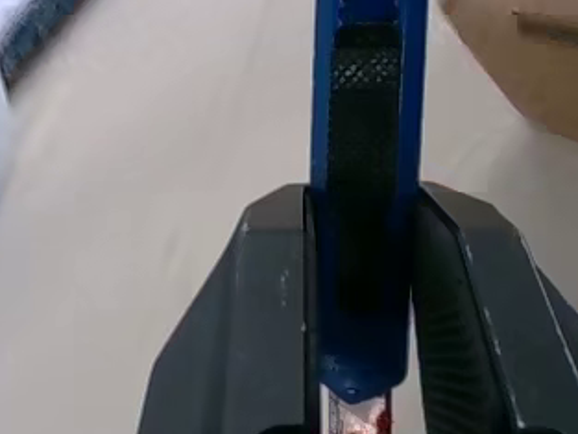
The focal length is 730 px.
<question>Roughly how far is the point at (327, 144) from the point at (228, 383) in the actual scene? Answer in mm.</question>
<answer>Around 36 mm</answer>
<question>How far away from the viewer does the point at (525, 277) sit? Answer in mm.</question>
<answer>Around 73 mm</answer>
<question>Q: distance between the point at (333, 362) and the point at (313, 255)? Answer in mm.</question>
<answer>Around 23 mm</answer>
